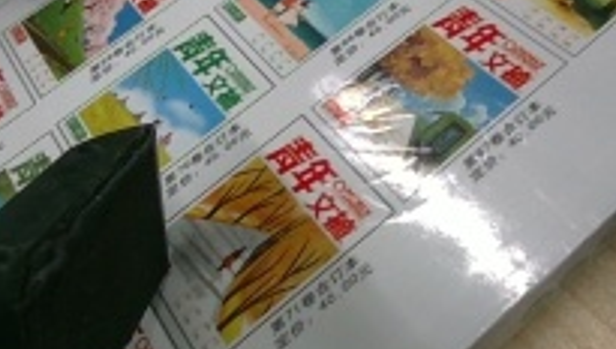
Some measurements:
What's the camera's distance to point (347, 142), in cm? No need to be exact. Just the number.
11
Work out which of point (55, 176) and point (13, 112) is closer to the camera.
point (55, 176)
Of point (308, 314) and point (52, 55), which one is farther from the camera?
point (52, 55)
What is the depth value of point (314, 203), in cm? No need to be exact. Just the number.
11
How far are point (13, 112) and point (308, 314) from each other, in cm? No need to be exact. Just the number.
8
